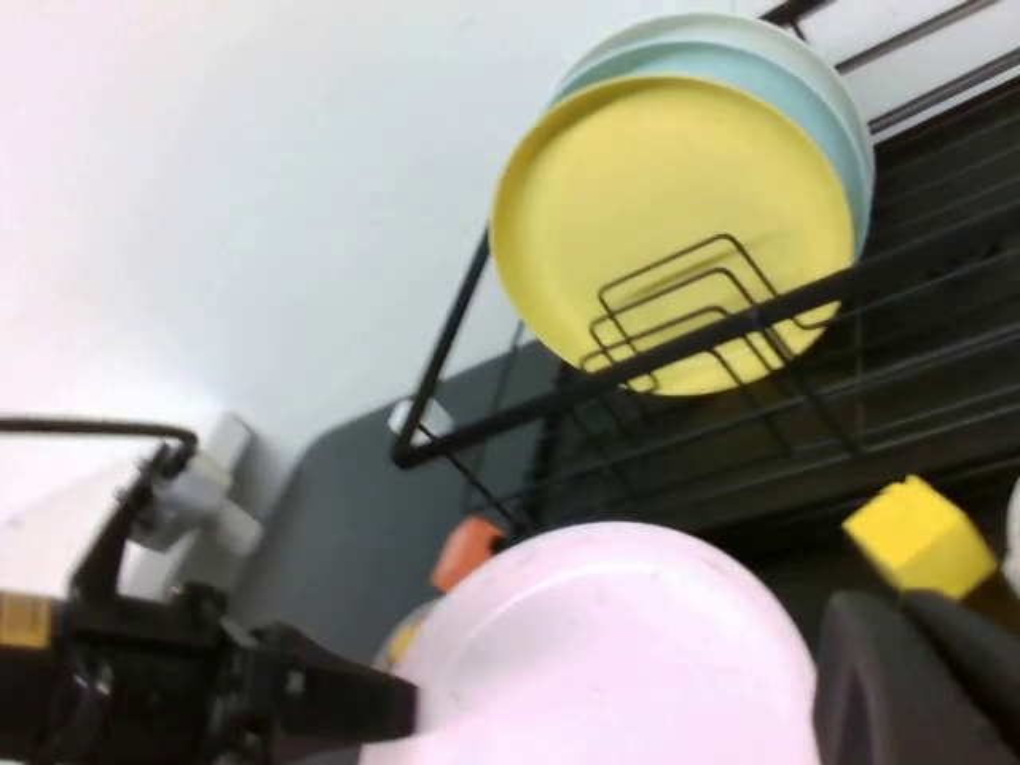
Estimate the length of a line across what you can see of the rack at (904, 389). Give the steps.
True span: about 17.5 cm
Edges: (698, 243), (787, 547)
Span in pixels = sqrt((787 - 698)^2 + (547 - 243)^2) = 317 px
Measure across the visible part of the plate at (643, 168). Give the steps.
True span: about 18.3 cm
Edges: (498, 267), (810, 139)
Span in pixels = sqrt((810 - 498)^2 + (267 - 139)^2) = 337 px
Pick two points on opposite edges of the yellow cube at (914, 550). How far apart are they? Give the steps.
True span: about 4.2 cm
Edges: (883, 576), (962, 512)
Span in pixels = sqrt((962 - 883)^2 + (576 - 512)^2) = 102 px
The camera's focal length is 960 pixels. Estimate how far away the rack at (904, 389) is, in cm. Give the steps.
Depth = focal length * true span / span in pixels = 960 * 17.5 / 317 = 53.0 cm
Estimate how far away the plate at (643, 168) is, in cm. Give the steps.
Depth = focal length * true span / span in pixels = 960 * 18.3 / 337 = 52.1 cm
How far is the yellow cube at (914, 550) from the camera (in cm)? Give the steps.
Depth = focal length * true span / span in pixels = 960 * 4.2 / 102 = 39.5 cm
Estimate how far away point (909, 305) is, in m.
0.53
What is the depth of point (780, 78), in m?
0.48
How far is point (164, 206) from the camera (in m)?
0.81
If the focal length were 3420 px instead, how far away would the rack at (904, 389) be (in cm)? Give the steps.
Depth = focal length * true span / span in pixels = 3420 * 17.5 / 317 = 188.8 cm
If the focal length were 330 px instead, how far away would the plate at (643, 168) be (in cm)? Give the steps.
Depth = focal length * true span / span in pixels = 330 * 18.3 / 337 = 17.9 cm
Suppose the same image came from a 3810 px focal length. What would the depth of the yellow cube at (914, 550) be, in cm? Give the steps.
Depth = focal length * true span / span in pixels = 3810 * 4.2 / 102 = 156.9 cm
